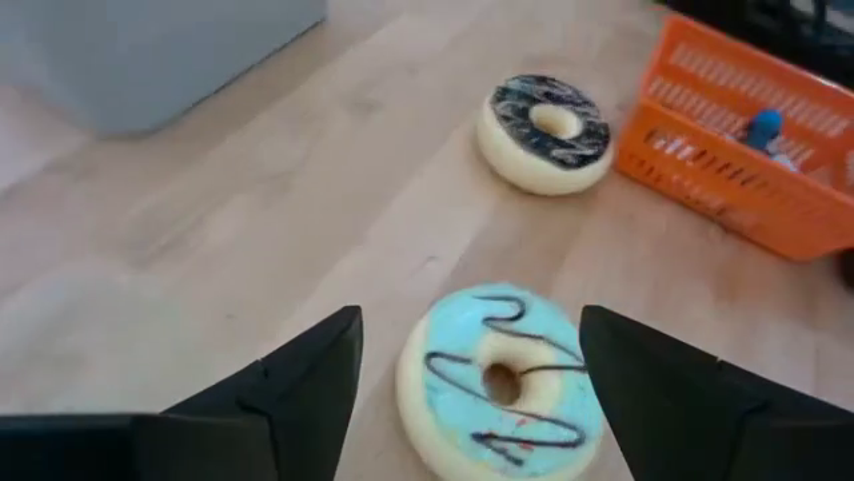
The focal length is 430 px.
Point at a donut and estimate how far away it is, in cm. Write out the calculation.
Location: (543, 131)
Opposite edges: (483, 105), (607, 168)
Apparent size = sqrt((607 - 483)^2 + (168 - 105)^2) = 139 px
True size ≈ 7.9 cm
Depth = focal length * true size / apparent size = 430 * 7.9 / 139 = 24.4 cm
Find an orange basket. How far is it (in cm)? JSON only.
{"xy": [715, 80], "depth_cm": 29.4}
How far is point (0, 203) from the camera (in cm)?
19.4
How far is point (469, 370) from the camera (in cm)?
16.4
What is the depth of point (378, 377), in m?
0.184
